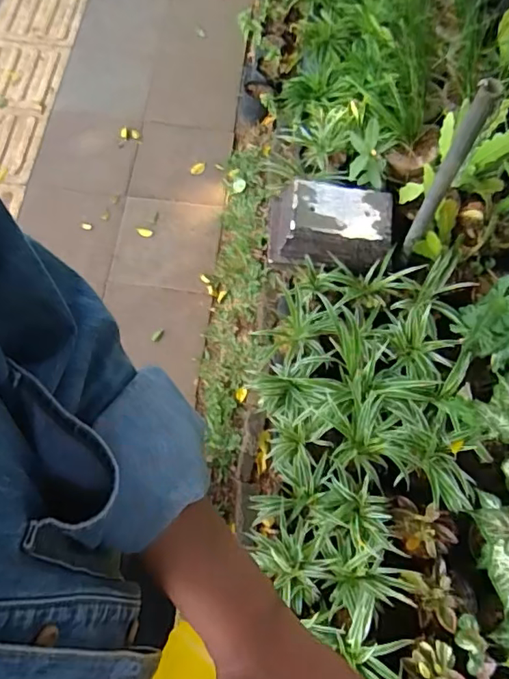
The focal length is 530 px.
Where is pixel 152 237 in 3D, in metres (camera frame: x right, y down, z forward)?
(-0.309, -0.309, 1.606)

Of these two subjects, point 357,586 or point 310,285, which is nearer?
point 357,586

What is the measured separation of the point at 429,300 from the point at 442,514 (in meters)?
0.498

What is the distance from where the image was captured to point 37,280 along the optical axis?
26.4cm

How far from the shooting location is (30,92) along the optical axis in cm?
180.0

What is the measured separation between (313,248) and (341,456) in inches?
20.28

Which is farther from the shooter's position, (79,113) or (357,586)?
(79,113)

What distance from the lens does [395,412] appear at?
115.0 centimetres

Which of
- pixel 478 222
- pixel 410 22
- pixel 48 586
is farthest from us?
pixel 410 22

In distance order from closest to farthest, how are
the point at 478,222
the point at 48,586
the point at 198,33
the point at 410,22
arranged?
the point at 48,586 → the point at 478,222 → the point at 410,22 → the point at 198,33

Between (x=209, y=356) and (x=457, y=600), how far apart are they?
81.7 cm

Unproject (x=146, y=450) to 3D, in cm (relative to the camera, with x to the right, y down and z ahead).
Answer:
(-6.5, 6.7, 32.0)

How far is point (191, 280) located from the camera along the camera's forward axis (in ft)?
5.097

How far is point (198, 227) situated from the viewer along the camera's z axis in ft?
5.322

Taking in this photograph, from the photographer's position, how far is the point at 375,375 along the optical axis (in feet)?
4.052

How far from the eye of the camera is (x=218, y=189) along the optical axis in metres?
1.677

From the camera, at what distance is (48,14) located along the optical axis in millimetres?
1896

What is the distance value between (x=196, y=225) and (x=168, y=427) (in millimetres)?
1356

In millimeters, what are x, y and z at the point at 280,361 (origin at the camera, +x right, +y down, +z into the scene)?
(62, 54, 1292)

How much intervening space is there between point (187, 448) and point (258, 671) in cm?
12.9

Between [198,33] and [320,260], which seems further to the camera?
[198,33]

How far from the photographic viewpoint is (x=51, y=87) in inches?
71.23
